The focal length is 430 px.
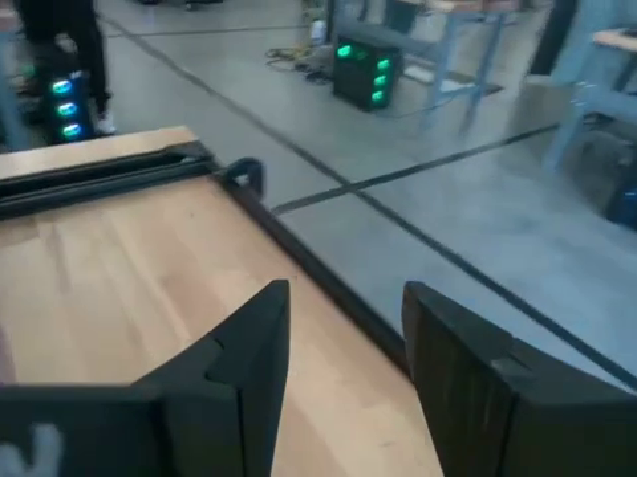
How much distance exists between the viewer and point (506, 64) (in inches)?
181.96

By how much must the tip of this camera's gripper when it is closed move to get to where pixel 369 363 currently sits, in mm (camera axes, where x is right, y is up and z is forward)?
(40, -99, 296)

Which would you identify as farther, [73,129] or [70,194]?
[73,129]

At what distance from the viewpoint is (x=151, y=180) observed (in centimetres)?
61.3

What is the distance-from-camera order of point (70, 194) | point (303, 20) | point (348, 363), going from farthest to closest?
point (303, 20) → point (70, 194) → point (348, 363)

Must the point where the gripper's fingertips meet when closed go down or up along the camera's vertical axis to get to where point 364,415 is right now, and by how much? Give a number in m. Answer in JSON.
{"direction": "down", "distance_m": 0.130}

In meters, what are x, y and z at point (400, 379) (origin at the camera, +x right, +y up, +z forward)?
(0.074, -0.128, 0.394)

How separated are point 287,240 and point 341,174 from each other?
201.1 cm

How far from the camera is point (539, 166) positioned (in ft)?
9.41

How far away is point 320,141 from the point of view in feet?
9.26

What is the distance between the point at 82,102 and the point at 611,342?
2.73 meters

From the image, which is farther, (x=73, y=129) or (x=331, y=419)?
(x=73, y=129)

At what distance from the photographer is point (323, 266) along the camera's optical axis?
1.596 ft

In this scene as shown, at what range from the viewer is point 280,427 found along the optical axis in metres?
0.35

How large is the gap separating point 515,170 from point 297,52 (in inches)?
99.59

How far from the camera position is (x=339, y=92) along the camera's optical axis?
3.49m

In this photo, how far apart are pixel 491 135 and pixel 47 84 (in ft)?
9.41

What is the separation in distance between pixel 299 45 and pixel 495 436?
16.123 feet

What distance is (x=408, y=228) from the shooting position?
6.964ft

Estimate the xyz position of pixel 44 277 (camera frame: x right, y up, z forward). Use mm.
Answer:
(-290, -42, 447)

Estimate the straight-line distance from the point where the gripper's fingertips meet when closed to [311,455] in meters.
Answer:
0.27

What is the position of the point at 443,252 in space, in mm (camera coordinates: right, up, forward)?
(572, -64, 1995)

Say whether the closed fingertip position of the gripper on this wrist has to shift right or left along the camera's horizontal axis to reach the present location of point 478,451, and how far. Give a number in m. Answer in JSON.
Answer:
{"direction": "right", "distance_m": 0.018}

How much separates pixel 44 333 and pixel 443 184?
238.1cm

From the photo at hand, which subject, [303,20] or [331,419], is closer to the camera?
[331,419]

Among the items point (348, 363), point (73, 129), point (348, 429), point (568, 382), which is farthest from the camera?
point (73, 129)

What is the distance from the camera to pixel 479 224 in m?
2.22
